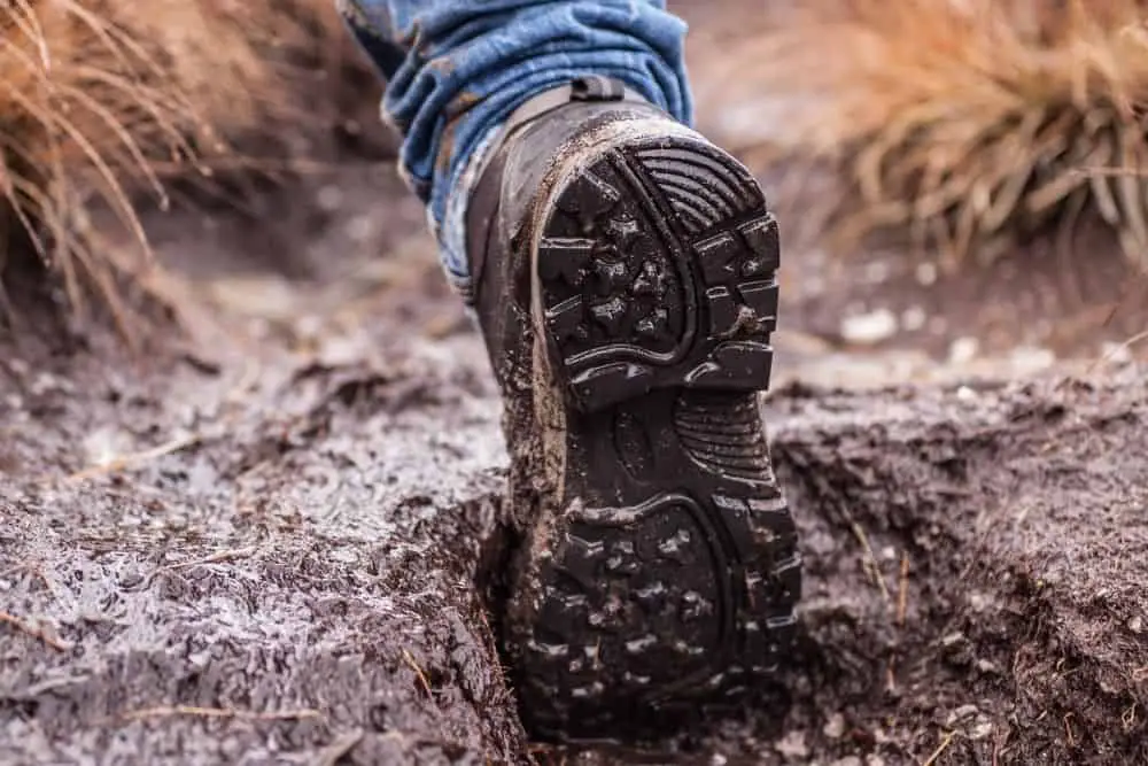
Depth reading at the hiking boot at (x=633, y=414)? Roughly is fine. 72 cm
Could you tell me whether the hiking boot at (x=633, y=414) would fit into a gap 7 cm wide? No
